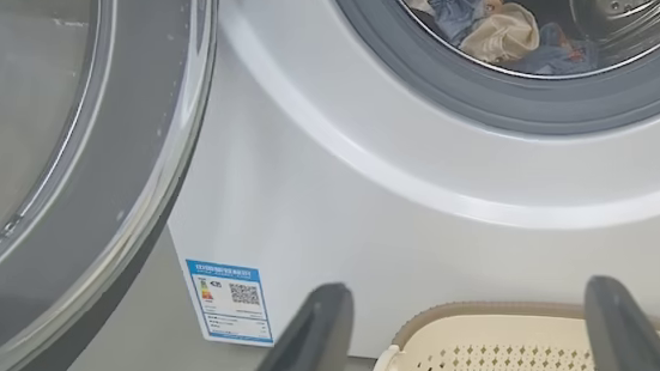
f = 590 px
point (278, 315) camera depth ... 562 millimeters.
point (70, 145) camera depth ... 293 millimeters.
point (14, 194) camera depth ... 287 millimeters.
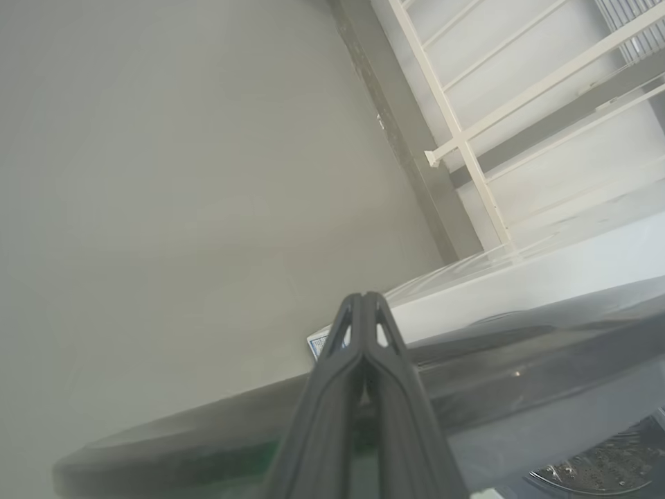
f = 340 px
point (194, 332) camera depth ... 600 millimeters.
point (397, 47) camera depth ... 1071 millimeters.
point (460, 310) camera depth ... 389 millimeters.
